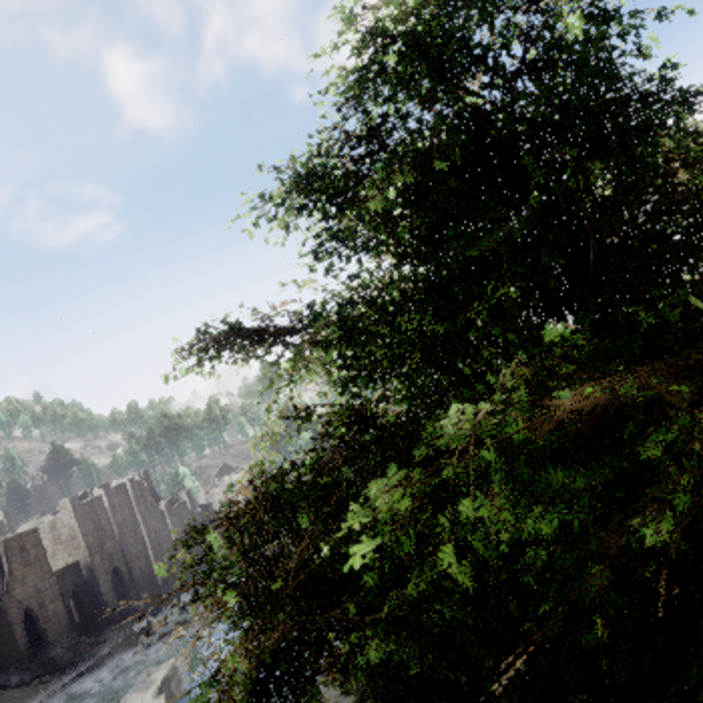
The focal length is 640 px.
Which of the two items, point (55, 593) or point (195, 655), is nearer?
point (195, 655)

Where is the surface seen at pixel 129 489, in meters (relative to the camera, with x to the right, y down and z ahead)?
(-23.97, 15.20, 69.90)

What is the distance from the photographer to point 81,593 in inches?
2353

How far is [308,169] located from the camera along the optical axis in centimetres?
775

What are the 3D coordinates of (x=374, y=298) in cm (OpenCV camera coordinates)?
(25, -53, 680)

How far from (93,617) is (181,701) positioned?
28.0 metres

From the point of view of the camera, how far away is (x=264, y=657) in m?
4.40

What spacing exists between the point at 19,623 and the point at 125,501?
19075 mm

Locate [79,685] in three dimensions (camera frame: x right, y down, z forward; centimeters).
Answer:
(-1981, 2453, 4588)

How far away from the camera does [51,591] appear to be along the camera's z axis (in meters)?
55.1

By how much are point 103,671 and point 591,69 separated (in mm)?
55064

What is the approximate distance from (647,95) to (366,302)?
3212mm

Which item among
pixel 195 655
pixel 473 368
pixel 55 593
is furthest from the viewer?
pixel 55 593

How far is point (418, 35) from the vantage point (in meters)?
4.06

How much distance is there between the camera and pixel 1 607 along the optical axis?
5025 cm

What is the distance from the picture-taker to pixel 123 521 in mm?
67494

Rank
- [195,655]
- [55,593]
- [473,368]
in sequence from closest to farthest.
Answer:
[473,368] → [195,655] → [55,593]

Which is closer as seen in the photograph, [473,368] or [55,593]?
[473,368]

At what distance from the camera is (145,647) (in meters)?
52.3

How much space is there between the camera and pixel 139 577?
66.1 metres

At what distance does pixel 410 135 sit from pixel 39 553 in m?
60.6

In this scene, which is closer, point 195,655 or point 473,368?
point 473,368

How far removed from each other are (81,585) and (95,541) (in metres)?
4.34
